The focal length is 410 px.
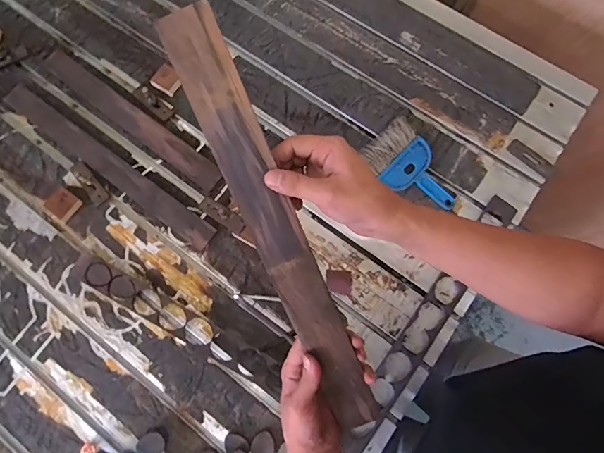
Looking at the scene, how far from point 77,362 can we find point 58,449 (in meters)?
0.132

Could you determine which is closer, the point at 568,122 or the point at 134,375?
the point at 134,375

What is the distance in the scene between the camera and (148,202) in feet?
2.437

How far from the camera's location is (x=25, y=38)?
2.686 feet

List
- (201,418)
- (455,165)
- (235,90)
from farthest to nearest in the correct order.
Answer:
1. (455,165)
2. (201,418)
3. (235,90)

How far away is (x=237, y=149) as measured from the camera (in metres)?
0.360

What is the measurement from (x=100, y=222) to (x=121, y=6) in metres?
0.483

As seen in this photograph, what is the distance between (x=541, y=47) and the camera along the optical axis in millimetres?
1071

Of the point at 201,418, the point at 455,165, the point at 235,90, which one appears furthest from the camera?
the point at 455,165

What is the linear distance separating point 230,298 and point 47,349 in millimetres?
324

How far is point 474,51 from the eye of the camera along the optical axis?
0.847m

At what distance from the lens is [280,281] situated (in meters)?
0.408

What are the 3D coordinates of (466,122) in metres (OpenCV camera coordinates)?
(0.325, -0.207, 0.813)

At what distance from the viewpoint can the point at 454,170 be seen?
31.19 inches

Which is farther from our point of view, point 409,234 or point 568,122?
point 568,122

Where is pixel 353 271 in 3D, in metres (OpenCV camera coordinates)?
(0.090, 0.079, 0.743)

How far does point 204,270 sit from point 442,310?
0.427 m

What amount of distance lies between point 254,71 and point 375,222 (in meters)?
0.575

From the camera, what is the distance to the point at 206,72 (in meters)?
0.334

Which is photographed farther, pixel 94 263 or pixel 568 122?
pixel 568 122

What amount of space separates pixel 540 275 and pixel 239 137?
1.009 feet

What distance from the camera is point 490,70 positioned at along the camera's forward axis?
2.714 feet

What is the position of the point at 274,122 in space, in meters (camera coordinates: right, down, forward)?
(-0.056, -0.208, 0.798)
